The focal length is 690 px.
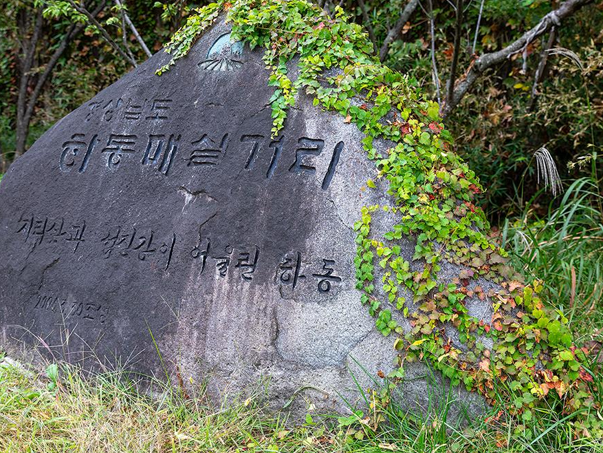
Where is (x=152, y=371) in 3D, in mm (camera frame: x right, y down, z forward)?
(-623, 608, 2928)

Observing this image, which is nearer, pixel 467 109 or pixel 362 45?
pixel 362 45

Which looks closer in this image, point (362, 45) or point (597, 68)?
point (362, 45)

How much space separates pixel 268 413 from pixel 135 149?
1337mm

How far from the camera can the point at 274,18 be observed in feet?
9.73

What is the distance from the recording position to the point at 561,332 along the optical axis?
7.97ft

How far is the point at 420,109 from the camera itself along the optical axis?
2.77m

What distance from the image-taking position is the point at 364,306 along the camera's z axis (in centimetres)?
259

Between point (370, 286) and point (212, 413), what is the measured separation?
2.74 ft

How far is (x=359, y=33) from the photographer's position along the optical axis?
291 cm

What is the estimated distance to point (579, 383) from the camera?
2.46 m

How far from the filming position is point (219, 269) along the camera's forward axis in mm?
2838

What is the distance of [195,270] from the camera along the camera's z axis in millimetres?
2892

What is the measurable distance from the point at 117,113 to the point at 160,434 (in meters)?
1.50

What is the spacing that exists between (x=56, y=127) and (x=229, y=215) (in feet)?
4.02

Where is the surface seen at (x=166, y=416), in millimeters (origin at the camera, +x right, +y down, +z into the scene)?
(-541, 761, 2789)

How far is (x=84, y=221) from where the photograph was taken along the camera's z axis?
324 cm

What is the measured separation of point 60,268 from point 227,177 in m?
0.96

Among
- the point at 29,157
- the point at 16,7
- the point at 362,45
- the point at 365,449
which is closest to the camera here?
the point at 365,449

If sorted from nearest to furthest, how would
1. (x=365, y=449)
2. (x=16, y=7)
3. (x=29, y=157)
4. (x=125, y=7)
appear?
(x=365, y=449) → (x=29, y=157) → (x=125, y=7) → (x=16, y=7)

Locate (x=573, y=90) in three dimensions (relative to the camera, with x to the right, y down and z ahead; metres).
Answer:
(1.86, -0.93, 4.60)

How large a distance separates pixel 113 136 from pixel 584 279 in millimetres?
2518

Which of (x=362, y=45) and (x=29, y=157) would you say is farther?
(x=29, y=157)
